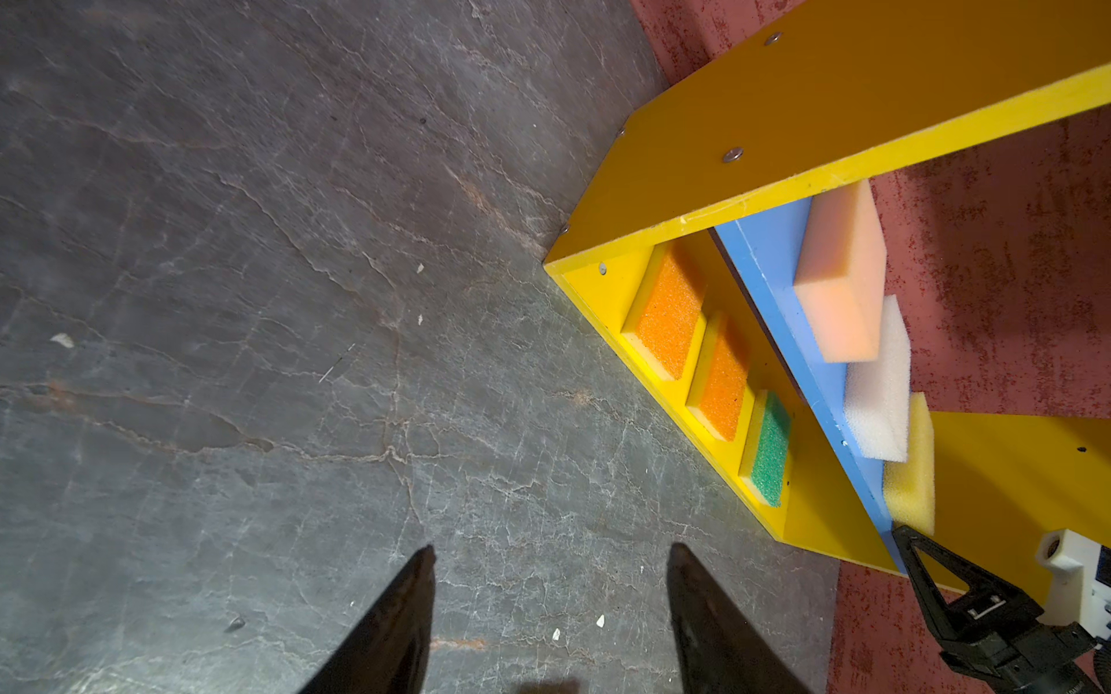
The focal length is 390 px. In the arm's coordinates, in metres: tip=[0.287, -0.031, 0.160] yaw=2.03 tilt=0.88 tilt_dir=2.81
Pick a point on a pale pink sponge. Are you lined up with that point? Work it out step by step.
Pale pink sponge: pixel (842, 258)
Where the gripper would land if lowered straight down: (359, 473)
Offset right in the image ≈ 0.214 m
Offset up in the image ≈ 0.112 m
Image right, in the arm's axes = (cos(yaw), sin(yaw)) = (cos(2.03), sin(2.03)) = (-0.443, 0.896)
Image up, in the arm's axes = (-sin(yaw), cos(yaw)) = (-0.896, -0.443)
Move = offset right × image right + offset up × image up = 0.214 × (-0.443, 0.896) + 0.112 × (-0.896, -0.443) = (-0.195, 0.142) m
New position = tip + move = (0.287, -0.031) + (-0.195, 0.142) = (0.092, 0.111) m
Distance to move = √((-0.195)² + 0.142²) = 0.241 m
Lined up (within 0.02 m)? 0.241 ≥ 0.02, so no
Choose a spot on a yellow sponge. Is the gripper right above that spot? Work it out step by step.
Yellow sponge: pixel (908, 478)
Where the gripper would land if lowered straight down: (359, 473)
Offset right in the image ≈ 0.421 m
Offset up in the image ≈ -0.037 m
Image right, in the arm's axes = (cos(yaw), sin(yaw)) = (cos(2.03), sin(2.03)) = (-0.443, 0.896)
Image up, in the arm's axes = (-sin(yaw), cos(yaw)) = (-0.896, -0.443)
Move = offset right × image right + offset up × image up = 0.421 × (-0.443, 0.896) + (-0.037) × (-0.896, -0.443) = (-0.153, 0.394) m
New position = tip + move = (0.287, -0.031) + (-0.153, 0.394) = (0.134, 0.363) m
Distance to move = √((-0.153)² + 0.394²) = 0.423 m
Lined up (within 0.02 m)? 0.423 ≥ 0.02, so no
